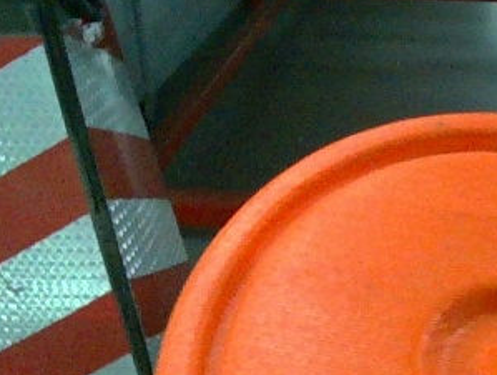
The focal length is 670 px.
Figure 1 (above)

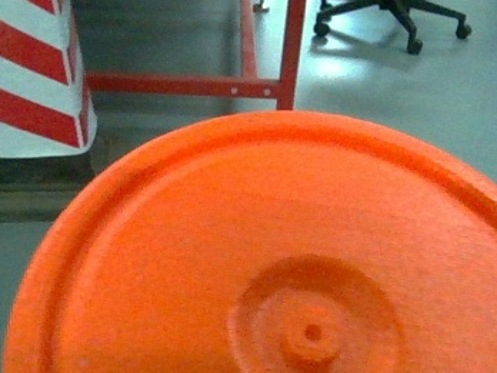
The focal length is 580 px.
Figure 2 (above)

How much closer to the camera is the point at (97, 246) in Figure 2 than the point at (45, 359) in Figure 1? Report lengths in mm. 528 mm
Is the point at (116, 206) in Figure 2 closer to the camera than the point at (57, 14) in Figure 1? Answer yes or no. yes
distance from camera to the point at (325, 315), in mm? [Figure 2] 76 mm
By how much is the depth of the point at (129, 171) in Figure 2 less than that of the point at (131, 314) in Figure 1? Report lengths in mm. 511 mm
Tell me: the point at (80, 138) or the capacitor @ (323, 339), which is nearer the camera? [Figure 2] the capacitor @ (323, 339)
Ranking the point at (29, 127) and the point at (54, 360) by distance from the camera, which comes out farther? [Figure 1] the point at (54, 360)
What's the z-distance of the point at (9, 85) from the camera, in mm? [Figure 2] 1066 mm
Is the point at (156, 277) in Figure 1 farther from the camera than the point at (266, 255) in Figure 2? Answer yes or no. yes
